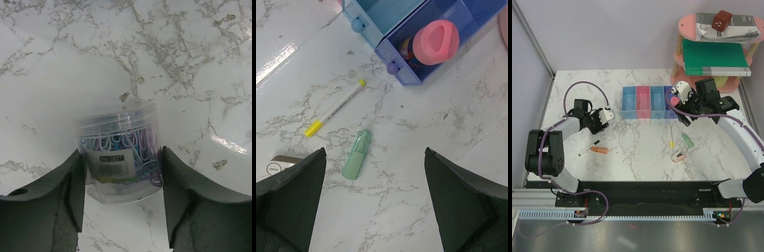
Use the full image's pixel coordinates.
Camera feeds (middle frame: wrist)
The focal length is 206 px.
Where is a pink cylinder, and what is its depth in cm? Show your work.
Pixel: (436, 42)
Opposite edges: (415, 56), (456, 29)
Size in pixels = √((456 - 415)² + (56 - 29)²) = 49 px
Physical size ≈ 5.0 cm
Distance from the camera = focal length · physical size / size in pixels = 206 · 5.0 / 49 = 21.0 cm
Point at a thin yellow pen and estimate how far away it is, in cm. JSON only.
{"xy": [335, 107], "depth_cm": 31.9}
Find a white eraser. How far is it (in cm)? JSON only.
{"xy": [279, 165], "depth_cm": 29.9}
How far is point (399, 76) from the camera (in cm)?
32.1
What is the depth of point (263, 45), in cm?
29.7
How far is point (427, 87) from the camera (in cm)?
34.6
